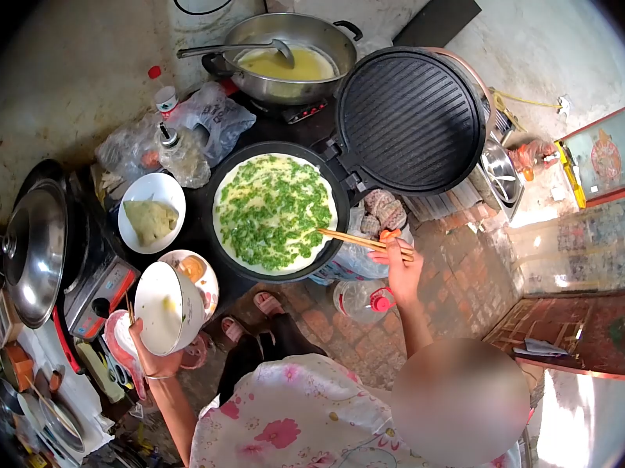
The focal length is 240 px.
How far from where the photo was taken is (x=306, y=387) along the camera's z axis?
0.901ft

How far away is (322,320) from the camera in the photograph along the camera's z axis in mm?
1291

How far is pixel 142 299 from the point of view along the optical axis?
316 mm

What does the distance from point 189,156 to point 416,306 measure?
0.50 meters

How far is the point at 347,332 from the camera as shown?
4.303ft

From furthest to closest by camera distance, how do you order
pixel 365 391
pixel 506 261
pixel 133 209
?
pixel 506 261 > pixel 133 209 > pixel 365 391

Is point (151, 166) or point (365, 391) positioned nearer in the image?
point (365, 391)

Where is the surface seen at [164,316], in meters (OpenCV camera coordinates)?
(-0.258, 0.139, 0.341)

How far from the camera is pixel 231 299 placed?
0.52 m

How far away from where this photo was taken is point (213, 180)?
0.51 metres

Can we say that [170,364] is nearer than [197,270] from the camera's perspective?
Yes

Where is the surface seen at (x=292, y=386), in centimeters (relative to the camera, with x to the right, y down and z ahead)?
(-2.8, 21.2, 28.5)

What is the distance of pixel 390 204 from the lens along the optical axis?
70.7cm

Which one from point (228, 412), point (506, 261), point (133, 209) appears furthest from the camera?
point (506, 261)

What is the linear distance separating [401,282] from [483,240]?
200.5 centimetres

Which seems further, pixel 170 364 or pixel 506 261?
pixel 506 261

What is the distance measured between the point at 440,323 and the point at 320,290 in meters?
0.98

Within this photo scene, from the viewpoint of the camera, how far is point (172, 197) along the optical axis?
525 mm

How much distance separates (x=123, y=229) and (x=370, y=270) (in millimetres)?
676

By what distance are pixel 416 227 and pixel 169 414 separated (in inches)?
64.02

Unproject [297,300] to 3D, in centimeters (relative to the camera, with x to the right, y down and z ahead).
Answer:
(-8.1, 36.3, 127.1)

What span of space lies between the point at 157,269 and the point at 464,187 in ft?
4.26

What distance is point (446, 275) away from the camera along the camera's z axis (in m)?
1.55
